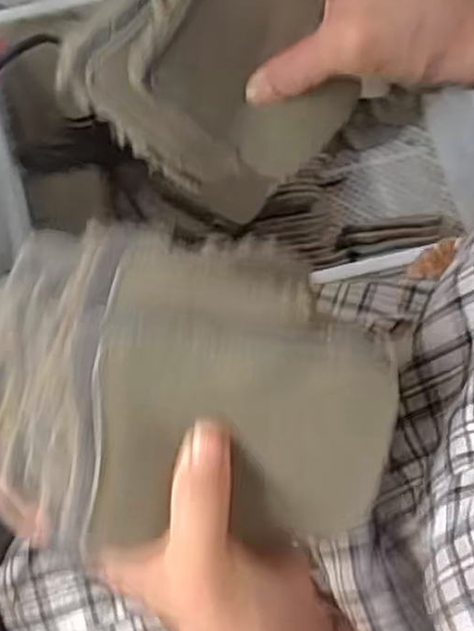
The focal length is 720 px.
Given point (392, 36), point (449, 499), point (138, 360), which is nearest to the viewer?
point (138, 360)

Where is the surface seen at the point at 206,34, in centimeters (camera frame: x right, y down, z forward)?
(-1.6, -13.6, 37.2)

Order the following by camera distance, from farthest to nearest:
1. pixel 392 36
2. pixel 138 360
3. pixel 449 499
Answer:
pixel 392 36 → pixel 449 499 → pixel 138 360

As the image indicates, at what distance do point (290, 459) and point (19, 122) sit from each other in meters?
0.73

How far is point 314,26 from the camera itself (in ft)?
1.29

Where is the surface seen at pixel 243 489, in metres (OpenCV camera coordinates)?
(0.002, 0.067, 0.265)

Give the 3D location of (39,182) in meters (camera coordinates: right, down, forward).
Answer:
(-0.248, -0.161, 0.900)

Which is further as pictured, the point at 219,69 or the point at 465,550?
the point at 219,69

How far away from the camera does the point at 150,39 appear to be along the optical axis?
0.34m

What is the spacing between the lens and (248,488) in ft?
0.87

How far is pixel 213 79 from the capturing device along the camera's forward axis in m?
0.38

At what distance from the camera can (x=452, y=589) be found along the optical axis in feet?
0.87

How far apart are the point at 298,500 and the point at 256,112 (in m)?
0.22

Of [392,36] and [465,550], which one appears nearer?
[465,550]

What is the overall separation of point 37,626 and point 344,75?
1.118 ft

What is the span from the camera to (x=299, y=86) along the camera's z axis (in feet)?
1.29

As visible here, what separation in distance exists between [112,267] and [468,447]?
15.3 cm

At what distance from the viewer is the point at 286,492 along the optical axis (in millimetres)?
272

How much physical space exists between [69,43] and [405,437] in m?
0.24

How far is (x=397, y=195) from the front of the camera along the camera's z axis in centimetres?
106.2

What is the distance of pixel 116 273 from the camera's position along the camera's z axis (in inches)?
9.67

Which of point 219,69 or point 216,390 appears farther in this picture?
point 219,69

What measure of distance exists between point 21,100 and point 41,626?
667mm
